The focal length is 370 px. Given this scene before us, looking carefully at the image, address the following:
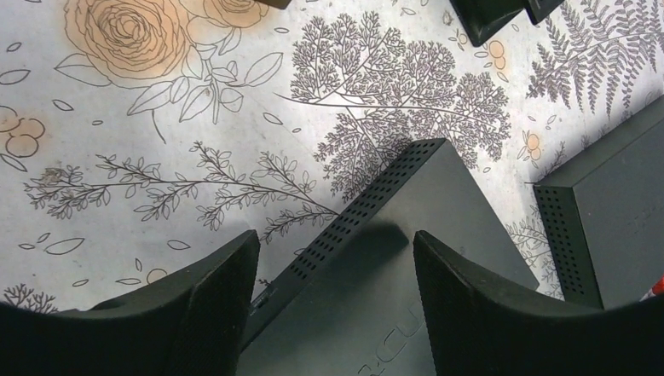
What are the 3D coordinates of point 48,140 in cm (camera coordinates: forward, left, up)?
(12.4, 9.5, 1.6)

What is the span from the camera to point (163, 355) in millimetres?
70

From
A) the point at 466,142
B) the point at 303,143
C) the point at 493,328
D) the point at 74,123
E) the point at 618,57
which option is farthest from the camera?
the point at 618,57

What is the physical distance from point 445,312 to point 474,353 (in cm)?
2.3

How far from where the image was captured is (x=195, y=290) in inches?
3.41

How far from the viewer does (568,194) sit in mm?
199

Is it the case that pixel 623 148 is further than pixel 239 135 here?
Yes

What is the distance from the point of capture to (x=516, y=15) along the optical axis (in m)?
0.20

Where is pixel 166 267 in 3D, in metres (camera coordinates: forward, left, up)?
(0.141, 0.063, -0.030)

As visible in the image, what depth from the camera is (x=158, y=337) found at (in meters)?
0.07

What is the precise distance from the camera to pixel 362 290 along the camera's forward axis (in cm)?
14.5

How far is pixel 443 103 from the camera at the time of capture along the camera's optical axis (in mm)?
188

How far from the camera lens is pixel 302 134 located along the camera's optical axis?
0.522ft

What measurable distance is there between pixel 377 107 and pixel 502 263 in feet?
0.32

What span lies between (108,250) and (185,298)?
71mm

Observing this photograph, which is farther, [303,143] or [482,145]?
[482,145]

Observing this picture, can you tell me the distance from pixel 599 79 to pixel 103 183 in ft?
0.95

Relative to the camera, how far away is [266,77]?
152 mm

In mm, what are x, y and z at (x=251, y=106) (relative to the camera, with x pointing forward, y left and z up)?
(150, 32, 33)

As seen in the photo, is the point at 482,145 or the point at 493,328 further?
the point at 482,145

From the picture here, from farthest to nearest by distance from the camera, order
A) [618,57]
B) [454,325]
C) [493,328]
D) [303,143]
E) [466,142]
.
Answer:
[618,57], [466,142], [303,143], [454,325], [493,328]

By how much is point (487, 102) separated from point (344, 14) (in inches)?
3.69

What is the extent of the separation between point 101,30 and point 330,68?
3.40 inches
